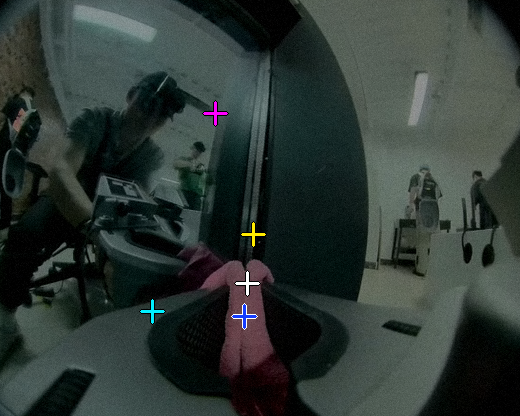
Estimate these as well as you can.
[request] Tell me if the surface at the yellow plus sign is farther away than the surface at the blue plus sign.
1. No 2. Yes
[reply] 2
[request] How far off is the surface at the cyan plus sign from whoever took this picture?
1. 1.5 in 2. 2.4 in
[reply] 1
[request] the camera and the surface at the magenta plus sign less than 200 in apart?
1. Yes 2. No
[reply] 1
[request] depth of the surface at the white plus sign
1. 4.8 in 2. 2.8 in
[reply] 2
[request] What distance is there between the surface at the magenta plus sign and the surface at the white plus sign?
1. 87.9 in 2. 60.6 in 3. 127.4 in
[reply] 3
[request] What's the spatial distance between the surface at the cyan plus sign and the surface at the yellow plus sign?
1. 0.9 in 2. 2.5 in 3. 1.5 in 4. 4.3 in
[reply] 4
